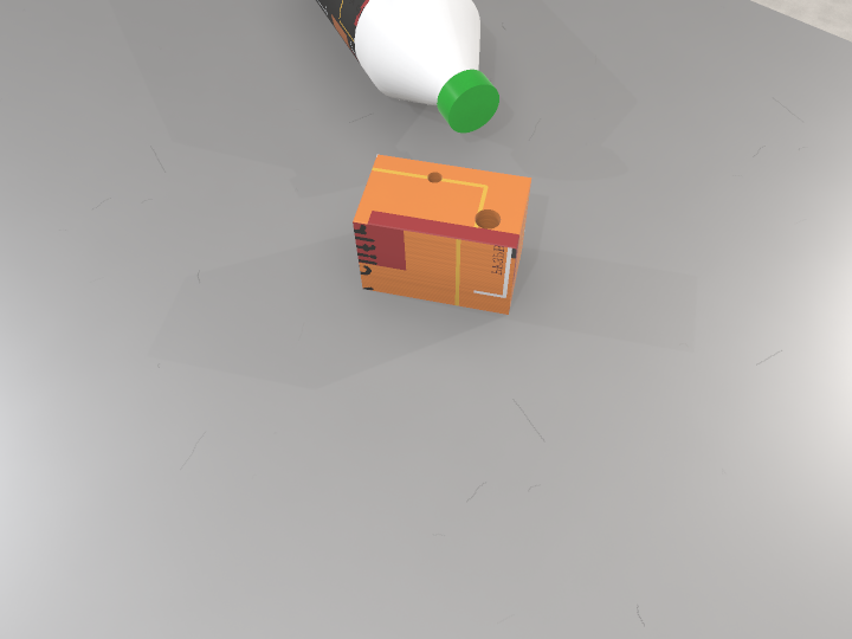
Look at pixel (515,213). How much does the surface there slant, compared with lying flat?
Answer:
0 degrees
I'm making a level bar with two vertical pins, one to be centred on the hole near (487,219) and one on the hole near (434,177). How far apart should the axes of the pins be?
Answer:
34 mm
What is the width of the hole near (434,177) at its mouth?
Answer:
7 mm
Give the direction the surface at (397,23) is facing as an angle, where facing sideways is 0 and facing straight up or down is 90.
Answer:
44 degrees
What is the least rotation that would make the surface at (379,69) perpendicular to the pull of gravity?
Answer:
88 degrees
